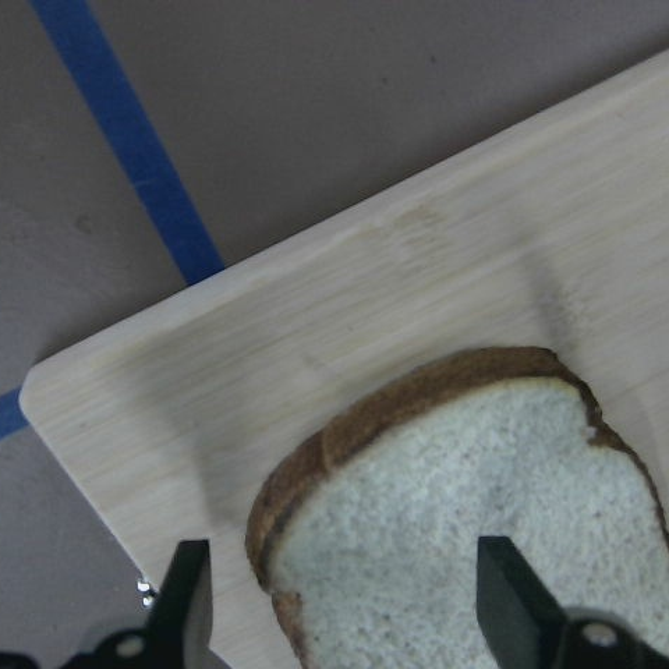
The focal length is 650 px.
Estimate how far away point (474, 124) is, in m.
0.151
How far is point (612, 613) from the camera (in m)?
0.181
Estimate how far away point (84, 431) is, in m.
0.146
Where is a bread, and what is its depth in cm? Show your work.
Location: (488, 442)
Opposite edges: (248, 520), (657, 500)
Size in the image = √((657 − 248)² + (520 − 500)²) = 409 px
True size ≈ 10.4 cm
Distance = focal length × true size ÷ size in the image = 650 × 10.4 ÷ 409 = 16.5 cm
